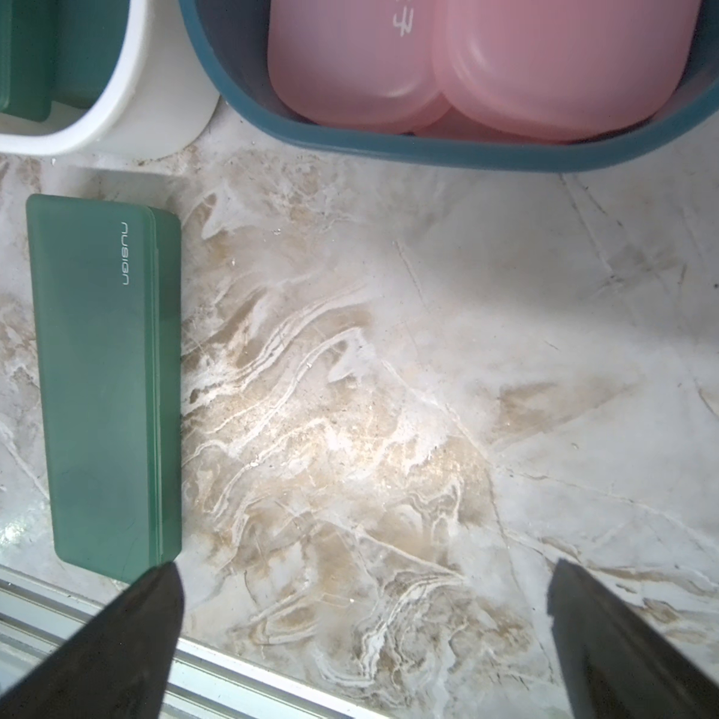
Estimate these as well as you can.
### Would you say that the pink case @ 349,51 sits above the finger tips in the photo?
Yes.

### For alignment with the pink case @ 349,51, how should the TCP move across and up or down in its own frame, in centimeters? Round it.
Move 1 cm to the left and 11 cm up.

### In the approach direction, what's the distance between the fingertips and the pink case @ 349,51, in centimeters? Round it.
It's 10 cm.

